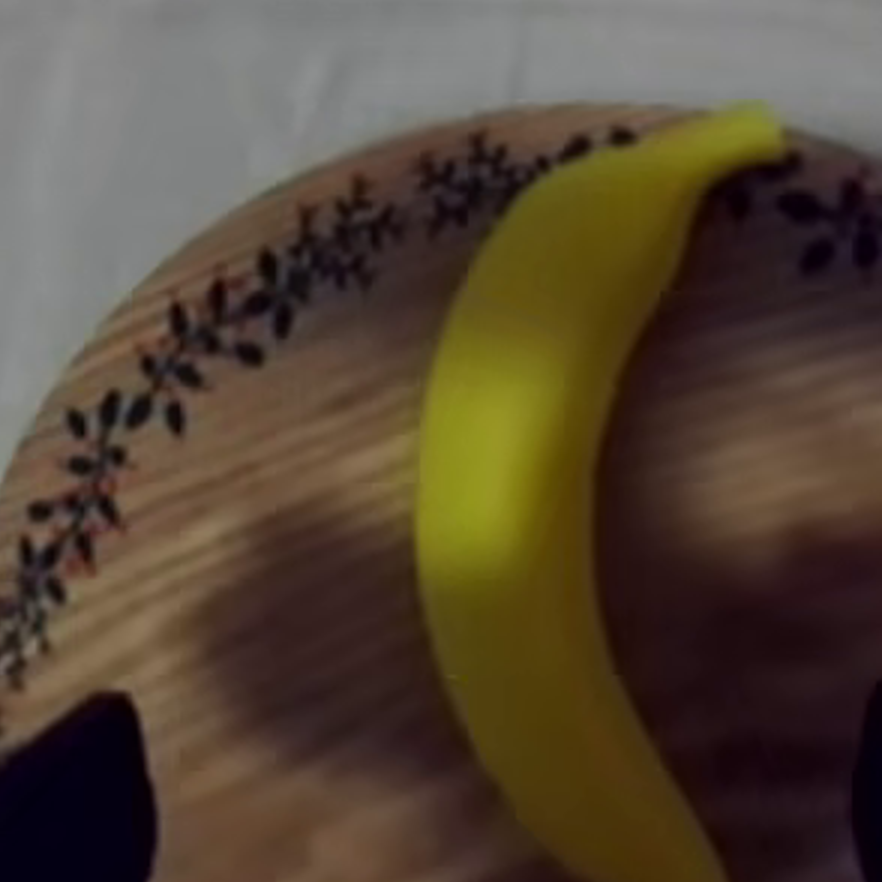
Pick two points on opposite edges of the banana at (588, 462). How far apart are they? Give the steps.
Physical span ≈ 12.7 cm
Edges: (558, 859), (612, 150)
Span in the image = √((612 - 558)² + (859 - 150)²) = 711 px
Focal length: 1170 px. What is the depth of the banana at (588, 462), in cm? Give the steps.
Depth = focal length · physical span / span in the image = 1170 · 12.7 / 711 = 20.9 cm
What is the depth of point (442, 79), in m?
0.243
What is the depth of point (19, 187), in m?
0.267
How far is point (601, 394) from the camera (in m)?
0.207
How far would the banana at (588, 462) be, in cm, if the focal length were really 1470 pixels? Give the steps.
Depth = focal length · physical span / span in the image = 1470 · 12.7 / 711 = 26.3 cm
